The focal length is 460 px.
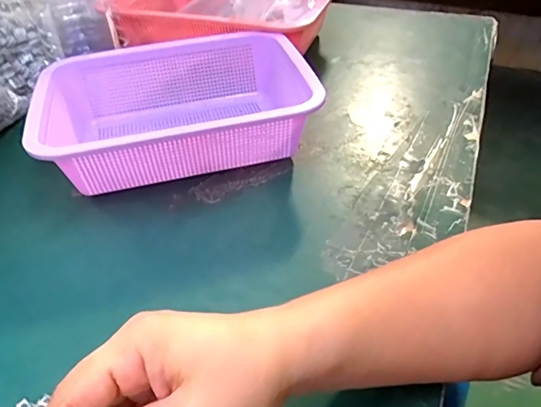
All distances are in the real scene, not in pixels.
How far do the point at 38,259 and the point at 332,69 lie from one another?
42.3cm

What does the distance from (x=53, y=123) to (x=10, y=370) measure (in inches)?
9.02

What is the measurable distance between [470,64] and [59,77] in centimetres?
49.1

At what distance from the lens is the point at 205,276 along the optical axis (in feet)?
1.188

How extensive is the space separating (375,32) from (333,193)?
377 millimetres

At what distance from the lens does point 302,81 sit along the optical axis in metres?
0.449

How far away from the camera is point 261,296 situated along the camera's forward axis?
0.344m

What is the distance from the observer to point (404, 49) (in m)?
0.661

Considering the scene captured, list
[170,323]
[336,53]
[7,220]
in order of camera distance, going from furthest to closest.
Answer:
[336,53]
[7,220]
[170,323]

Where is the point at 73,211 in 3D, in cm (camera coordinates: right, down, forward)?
(-18.0, 0.8, 42.3)

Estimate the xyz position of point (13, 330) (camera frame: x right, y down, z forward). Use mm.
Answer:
(-184, 91, 333)

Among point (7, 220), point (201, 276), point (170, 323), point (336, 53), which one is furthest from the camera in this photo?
point (336, 53)

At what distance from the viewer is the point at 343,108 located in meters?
0.547

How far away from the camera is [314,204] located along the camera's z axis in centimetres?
41.9

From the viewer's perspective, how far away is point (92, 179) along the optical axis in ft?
1.374

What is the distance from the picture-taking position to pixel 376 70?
1.991ft

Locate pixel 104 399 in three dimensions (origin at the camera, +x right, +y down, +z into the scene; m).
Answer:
(-0.070, 0.083, 0.196)

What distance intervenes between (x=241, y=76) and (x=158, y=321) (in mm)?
398

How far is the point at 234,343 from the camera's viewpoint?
0.678 ft

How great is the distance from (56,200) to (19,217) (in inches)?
1.34

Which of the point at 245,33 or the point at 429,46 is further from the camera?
the point at 429,46

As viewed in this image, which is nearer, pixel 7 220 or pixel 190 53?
pixel 7 220

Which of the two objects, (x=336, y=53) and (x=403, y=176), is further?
(x=336, y=53)
